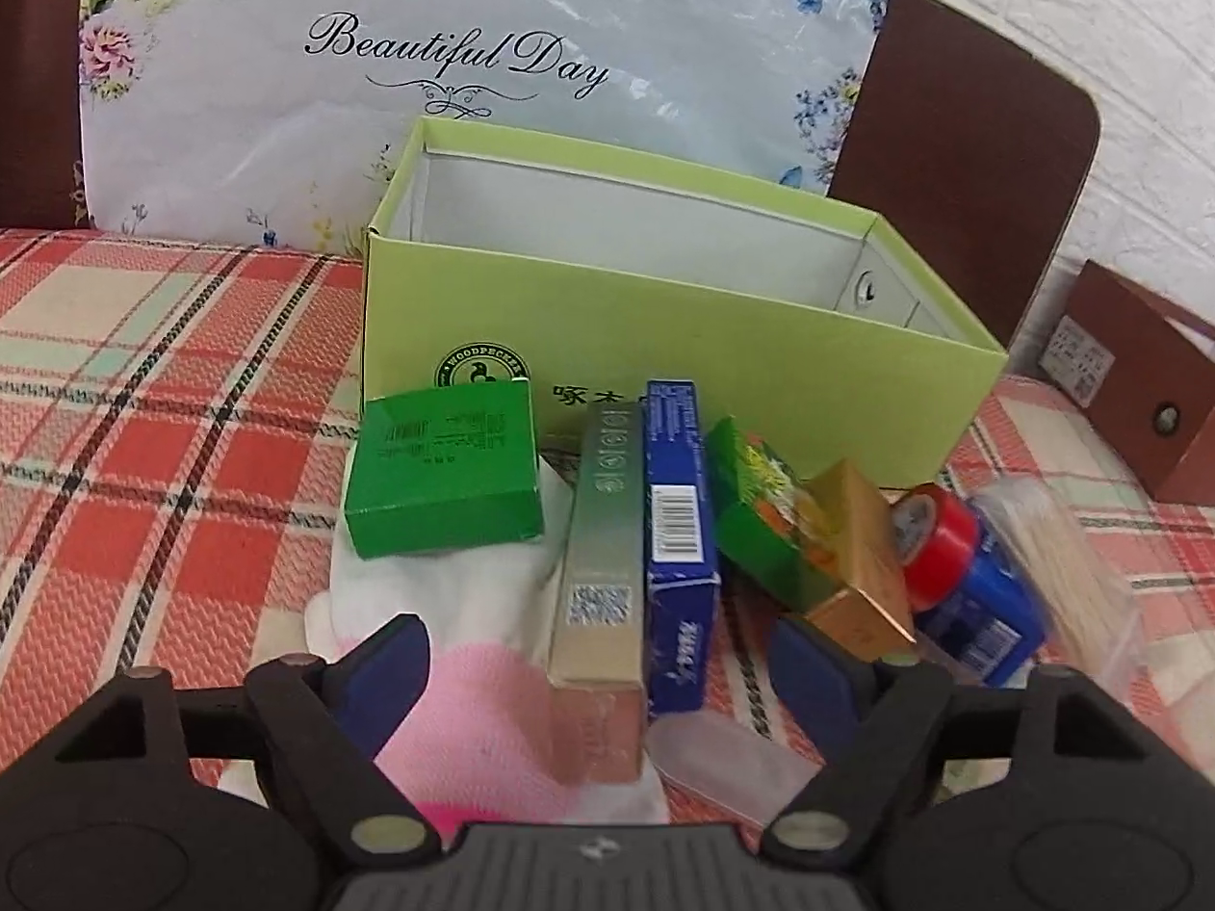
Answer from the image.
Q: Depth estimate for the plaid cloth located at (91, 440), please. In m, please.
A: It's 0.237 meters away.
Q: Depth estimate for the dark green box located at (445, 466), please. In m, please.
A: It's 0.217 meters away.
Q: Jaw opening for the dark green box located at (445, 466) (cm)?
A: My estimate is 6.0 centimeters.
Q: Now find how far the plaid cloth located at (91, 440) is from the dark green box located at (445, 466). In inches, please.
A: About 6.3 inches apart.
